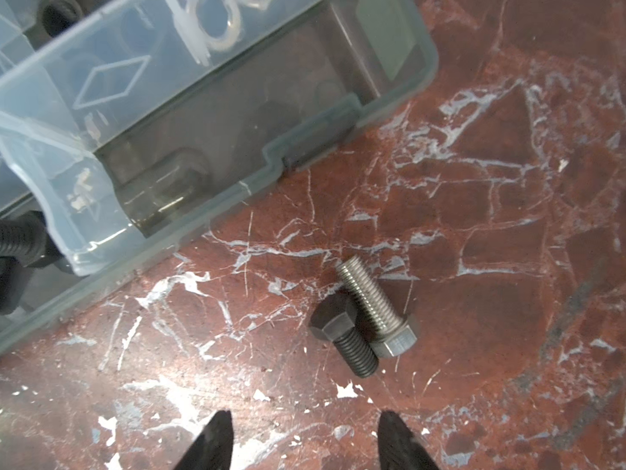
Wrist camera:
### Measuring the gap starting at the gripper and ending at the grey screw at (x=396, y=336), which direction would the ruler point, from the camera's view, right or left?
Right

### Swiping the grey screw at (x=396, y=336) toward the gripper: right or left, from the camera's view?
Left

